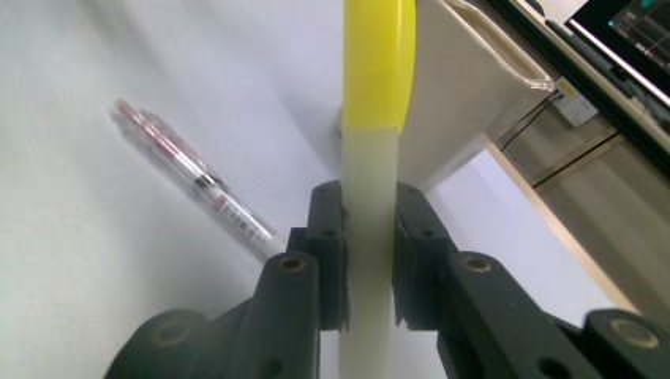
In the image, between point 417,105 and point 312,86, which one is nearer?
point 417,105

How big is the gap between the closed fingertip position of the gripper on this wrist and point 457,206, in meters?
0.189

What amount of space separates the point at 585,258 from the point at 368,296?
0.436 m

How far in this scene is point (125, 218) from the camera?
0.447 feet

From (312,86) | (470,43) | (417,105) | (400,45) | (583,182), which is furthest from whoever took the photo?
(583,182)

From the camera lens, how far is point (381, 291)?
3.54 inches

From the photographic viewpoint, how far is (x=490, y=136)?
210mm

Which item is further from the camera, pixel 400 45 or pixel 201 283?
pixel 201 283

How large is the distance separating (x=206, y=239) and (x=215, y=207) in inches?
0.59

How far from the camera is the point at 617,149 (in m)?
1.176

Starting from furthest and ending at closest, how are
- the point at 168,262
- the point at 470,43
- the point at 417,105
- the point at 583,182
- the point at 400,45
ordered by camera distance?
the point at 583,182, the point at 417,105, the point at 470,43, the point at 168,262, the point at 400,45

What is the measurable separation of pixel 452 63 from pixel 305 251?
5.61 inches

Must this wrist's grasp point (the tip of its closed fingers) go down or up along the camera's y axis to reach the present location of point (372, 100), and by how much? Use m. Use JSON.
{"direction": "up", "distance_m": 0.027}

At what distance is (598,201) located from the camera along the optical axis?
1.249 m

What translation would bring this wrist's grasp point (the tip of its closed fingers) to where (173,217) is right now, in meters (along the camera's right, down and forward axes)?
(-0.078, 0.006, 0.035)

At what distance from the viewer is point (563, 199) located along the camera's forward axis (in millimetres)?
1320

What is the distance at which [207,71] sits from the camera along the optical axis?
21.5 cm

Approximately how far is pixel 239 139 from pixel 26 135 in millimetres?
91

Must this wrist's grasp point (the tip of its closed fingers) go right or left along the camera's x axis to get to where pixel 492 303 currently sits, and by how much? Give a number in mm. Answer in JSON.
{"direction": "right", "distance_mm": 18}

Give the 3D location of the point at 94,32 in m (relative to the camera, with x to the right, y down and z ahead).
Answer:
(-0.131, -0.085, 0.185)

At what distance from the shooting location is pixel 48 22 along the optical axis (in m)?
0.173

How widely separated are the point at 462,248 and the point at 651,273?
142.6 centimetres

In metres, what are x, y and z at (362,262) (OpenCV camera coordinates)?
(0.007, 0.019, 0.088)

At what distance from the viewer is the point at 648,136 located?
858 mm

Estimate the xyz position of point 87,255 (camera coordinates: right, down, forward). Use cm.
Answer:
(-8.8, 2.4, 12.2)

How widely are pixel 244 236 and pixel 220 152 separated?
5.1 centimetres

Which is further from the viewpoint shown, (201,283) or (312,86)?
(312,86)
